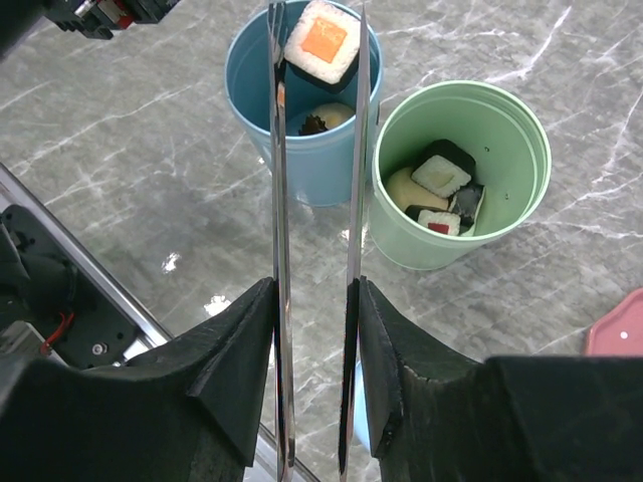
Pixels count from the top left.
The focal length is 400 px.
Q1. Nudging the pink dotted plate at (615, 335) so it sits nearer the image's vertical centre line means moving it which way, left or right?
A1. left

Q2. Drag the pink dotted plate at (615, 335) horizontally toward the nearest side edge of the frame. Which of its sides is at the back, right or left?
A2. left

